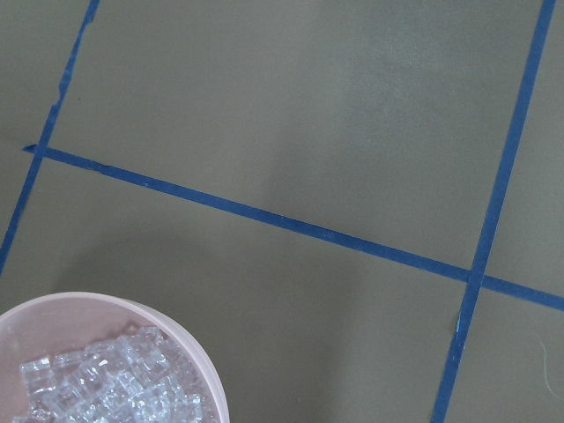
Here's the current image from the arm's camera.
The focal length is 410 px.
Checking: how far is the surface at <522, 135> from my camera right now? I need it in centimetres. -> Roughly 33.2 cm
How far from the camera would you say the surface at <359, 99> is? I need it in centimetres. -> Roughly 35.2 cm
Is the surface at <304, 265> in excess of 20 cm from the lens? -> Yes
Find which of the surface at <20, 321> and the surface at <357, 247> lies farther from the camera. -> The surface at <357, 247>
